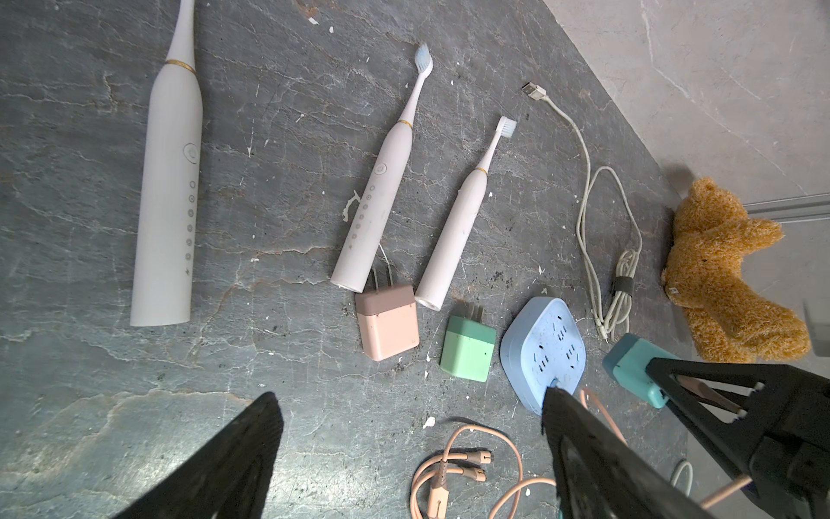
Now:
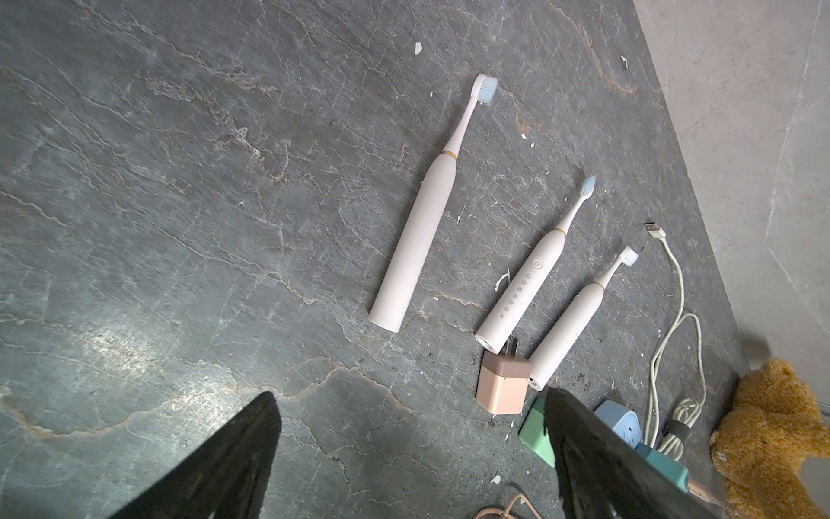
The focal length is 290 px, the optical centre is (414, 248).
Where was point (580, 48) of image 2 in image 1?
out of view
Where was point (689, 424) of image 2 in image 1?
[631, 275]
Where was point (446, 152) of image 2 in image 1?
[170, 62]
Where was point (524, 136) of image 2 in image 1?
[314, 21]
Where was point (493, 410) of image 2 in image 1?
[378, 356]
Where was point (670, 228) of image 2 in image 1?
[554, 85]
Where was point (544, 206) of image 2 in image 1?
[379, 101]
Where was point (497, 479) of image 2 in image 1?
[430, 421]
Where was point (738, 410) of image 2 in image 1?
[678, 241]
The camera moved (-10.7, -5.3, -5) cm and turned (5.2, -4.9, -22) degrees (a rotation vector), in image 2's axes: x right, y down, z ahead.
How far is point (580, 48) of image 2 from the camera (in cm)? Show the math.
Match in image 1: out of view, so can't triangulate
Estimated depth ≈ 33.3 cm
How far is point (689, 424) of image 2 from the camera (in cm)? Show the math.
Match in image 1: (631, 275)
Lens distortion: small, but non-square pixels can throw off triangulation
Estimated depth ≈ 43.1 cm
